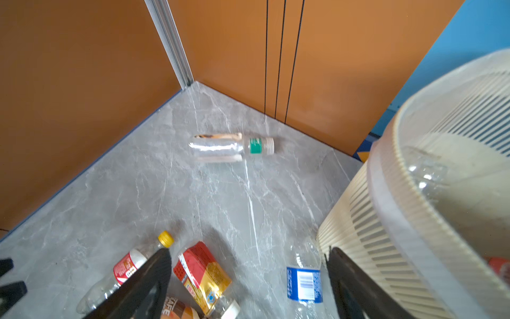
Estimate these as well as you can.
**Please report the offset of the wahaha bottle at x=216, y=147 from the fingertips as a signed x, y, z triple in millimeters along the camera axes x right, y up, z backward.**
[-83, 67, -368]

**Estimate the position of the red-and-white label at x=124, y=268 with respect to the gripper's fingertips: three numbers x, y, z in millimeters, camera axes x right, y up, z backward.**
[-212, -132, -211]

